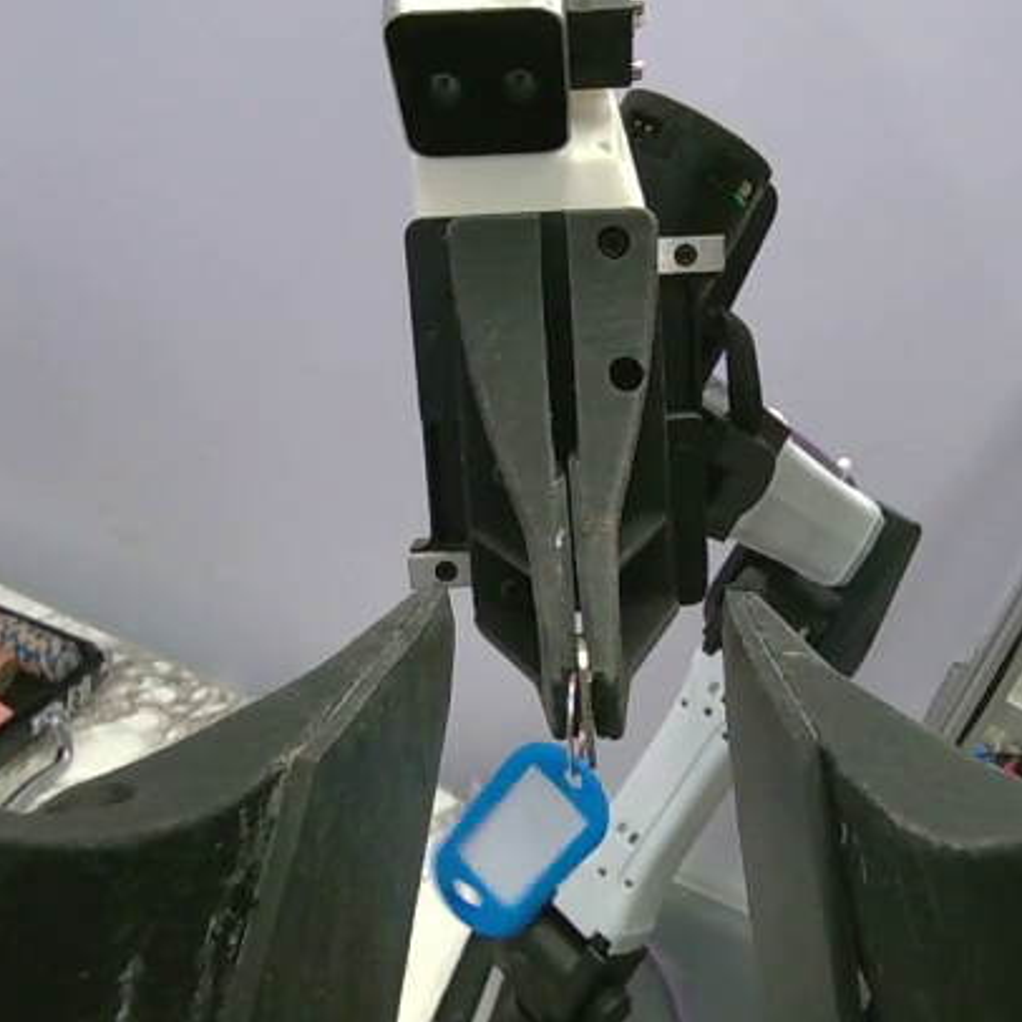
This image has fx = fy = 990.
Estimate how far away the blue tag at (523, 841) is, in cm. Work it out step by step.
Physical span: about 2.1 cm
Edge pixels: (475, 800), (565, 878)
Apparent span = sqrt((565 - 475)^2 + (878 - 800)^2) = 119 px
Distance = focal length * physical span / apparent span = 990 * 2.1 / 119 = 17.5 cm
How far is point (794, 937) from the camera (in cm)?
9.1
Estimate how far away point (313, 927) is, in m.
0.085
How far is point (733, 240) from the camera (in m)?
0.326
